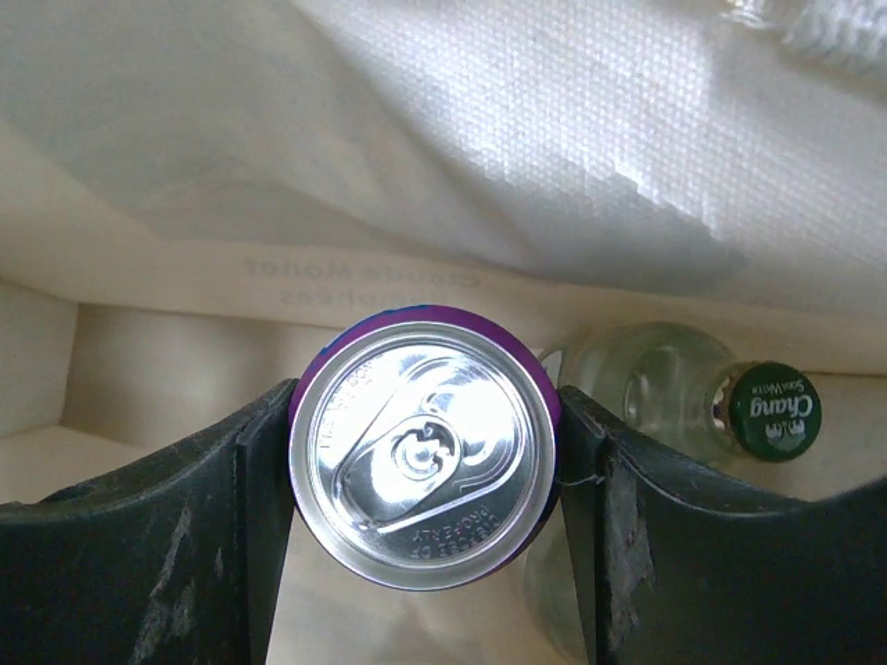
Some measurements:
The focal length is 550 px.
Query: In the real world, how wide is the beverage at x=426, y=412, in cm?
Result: About 5.5 centimetres
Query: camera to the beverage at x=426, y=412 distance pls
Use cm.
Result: About 11.6 centimetres
